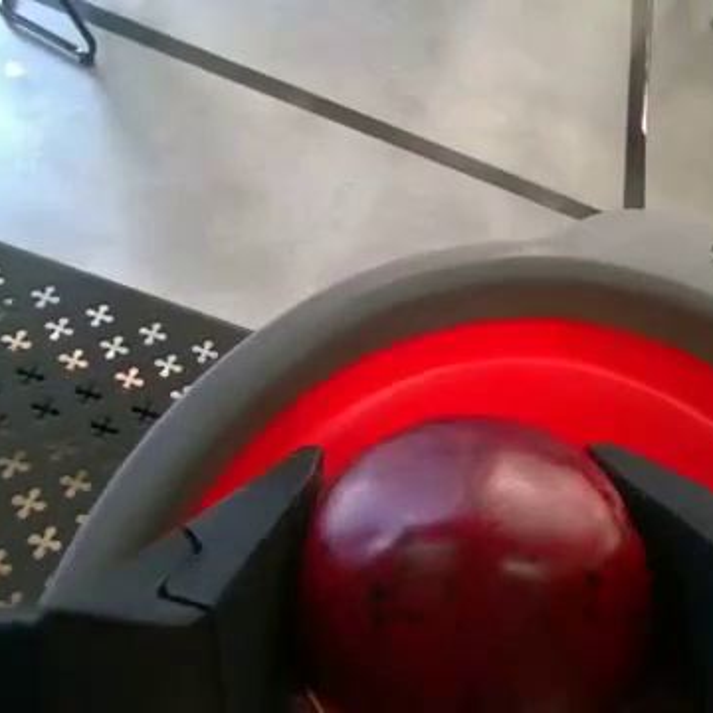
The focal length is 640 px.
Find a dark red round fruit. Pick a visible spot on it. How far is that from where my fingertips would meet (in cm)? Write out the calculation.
Where the fingertips would meet: pixel (466, 464), depth ≈ 10.9 cm
Dark red round fruit: pixel (478, 581), depth ≈ 7.3 cm
Ahead = object depth - fingertip depth = 7.3 - 10.9 = -3.6 cm
Right of the fingertips ≈ -0.2 cm
Down from the fingertips ≈ 0.7 cm
Distance = sqrt(ahead^2 + right^2 + down^2) = sqrt((-3.6)^2 + (-0.2)^2 + 0.7^2) = 3.7 cm
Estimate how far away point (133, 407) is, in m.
0.175
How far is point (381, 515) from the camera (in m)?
0.079
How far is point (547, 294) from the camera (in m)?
0.144
